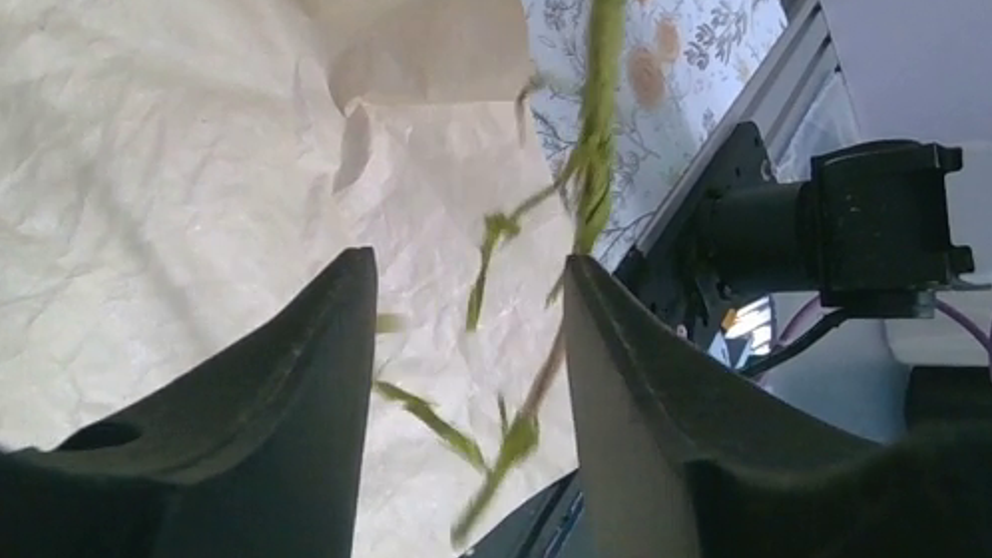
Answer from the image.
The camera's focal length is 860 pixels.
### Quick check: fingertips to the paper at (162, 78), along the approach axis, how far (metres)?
It's 0.109 m.

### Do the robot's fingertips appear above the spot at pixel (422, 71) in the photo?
No.

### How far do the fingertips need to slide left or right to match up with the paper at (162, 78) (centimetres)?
I'd say 9.9 cm to the left.

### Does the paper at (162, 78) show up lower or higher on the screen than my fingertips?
The paper at (162, 78) is higher in the image.

